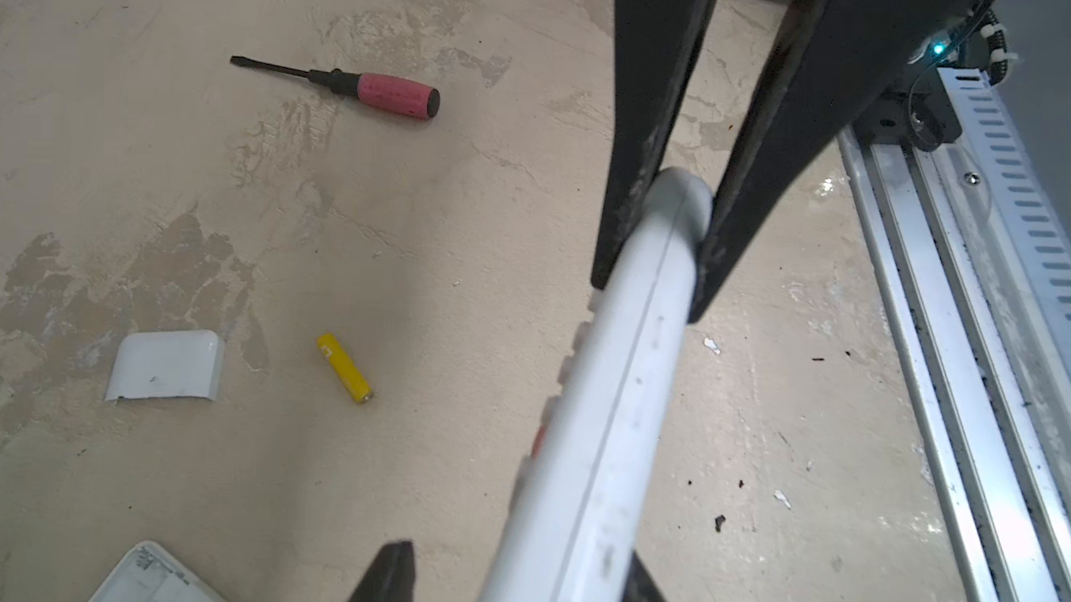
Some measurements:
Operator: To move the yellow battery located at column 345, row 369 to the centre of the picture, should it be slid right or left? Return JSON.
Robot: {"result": "right"}
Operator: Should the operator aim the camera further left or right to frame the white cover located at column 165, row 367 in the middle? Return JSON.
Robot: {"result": "left"}
